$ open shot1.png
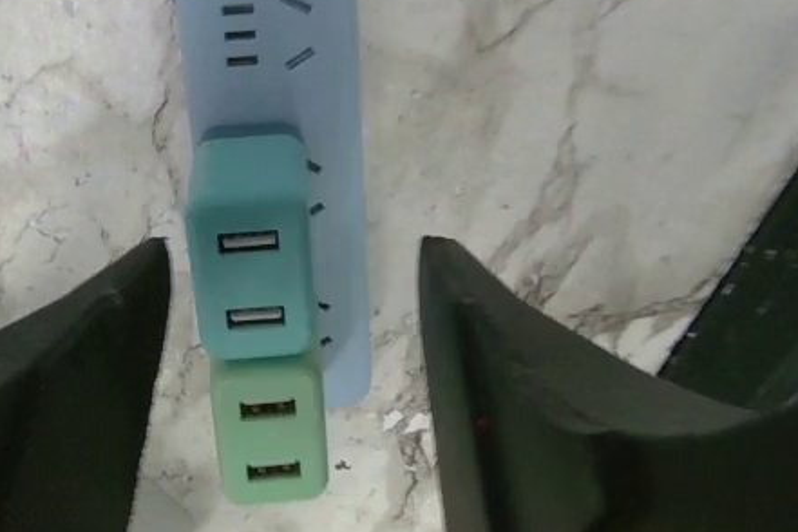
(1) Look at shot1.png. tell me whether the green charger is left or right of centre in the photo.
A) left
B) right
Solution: A
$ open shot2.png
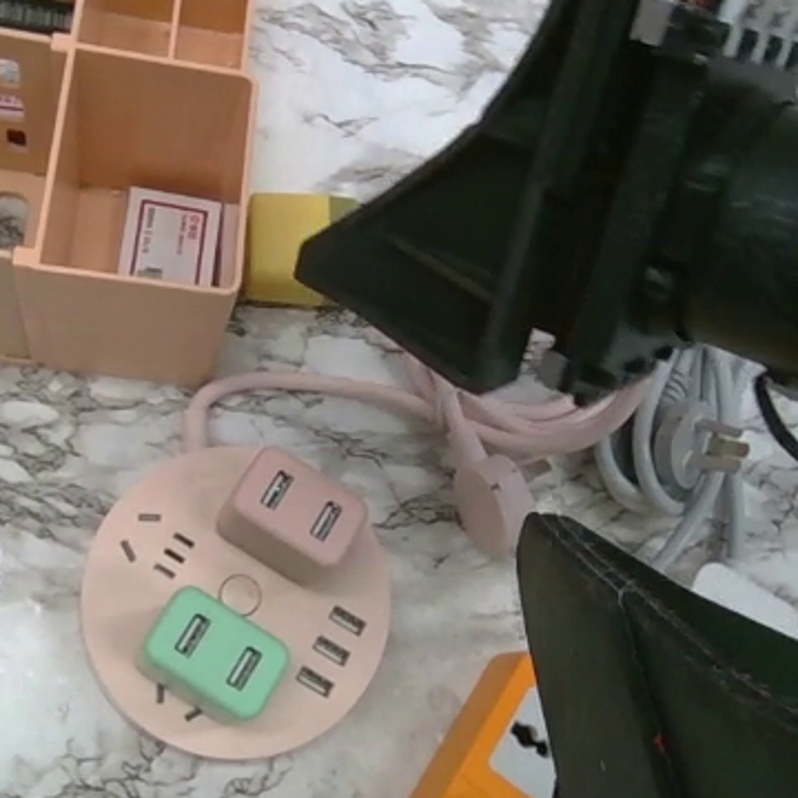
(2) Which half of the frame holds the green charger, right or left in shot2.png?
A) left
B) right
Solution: A
